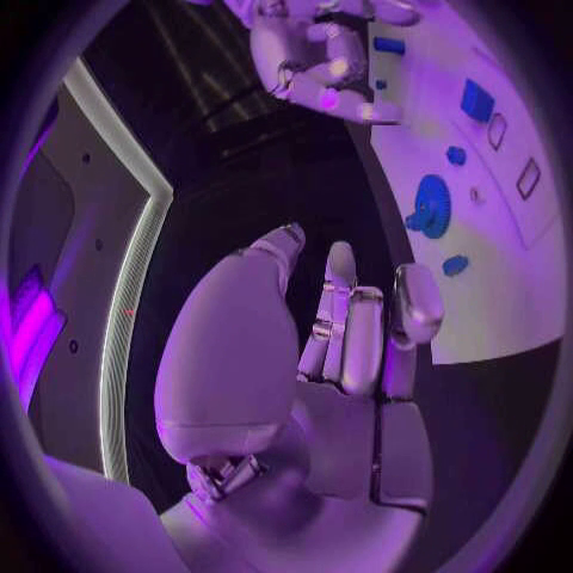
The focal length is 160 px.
Based on this photo, what's the distance between pixel [401, 179] and pixel [405, 152] in millimetres? Roughly is fine.
=> About 40 mm
Which is nearer to the camera, would you say: pixel [401, 179] or pixel [405, 152]?
=> Pixel [405, 152]
